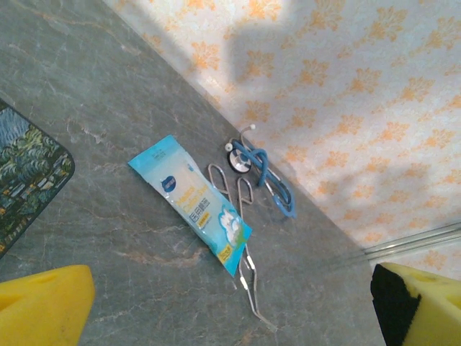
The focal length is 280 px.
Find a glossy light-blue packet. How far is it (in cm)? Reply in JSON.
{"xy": [166, 165], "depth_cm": 33.4}
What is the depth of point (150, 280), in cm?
26.4
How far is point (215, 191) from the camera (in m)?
0.38
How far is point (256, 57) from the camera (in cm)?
47.7
